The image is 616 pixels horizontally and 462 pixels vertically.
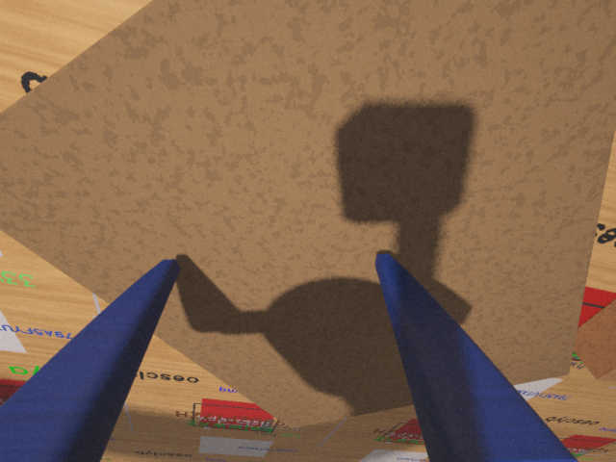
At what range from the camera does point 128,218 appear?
0.315ft

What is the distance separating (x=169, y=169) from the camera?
85 mm

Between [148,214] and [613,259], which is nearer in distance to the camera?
[148,214]

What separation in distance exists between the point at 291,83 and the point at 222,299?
0.299 feet

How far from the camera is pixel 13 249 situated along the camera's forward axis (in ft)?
0.53

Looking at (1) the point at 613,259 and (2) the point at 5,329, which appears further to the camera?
(2) the point at 5,329

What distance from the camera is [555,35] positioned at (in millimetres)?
66

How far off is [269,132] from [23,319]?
24.5 centimetres

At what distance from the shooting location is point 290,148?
0.267ft

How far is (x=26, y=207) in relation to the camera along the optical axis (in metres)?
0.09

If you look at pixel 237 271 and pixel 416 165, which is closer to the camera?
pixel 416 165

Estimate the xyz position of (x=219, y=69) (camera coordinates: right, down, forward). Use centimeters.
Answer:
(-2.2, -4.0, 6.9)

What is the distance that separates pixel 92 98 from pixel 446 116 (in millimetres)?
94

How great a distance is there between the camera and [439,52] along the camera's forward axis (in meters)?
0.07

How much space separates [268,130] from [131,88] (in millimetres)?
35

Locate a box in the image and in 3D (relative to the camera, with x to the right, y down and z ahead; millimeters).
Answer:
(327, 181), at (6, -16, 88)

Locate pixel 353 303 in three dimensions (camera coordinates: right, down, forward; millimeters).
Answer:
(20, 32, 125)

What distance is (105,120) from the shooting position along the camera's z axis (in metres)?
0.08
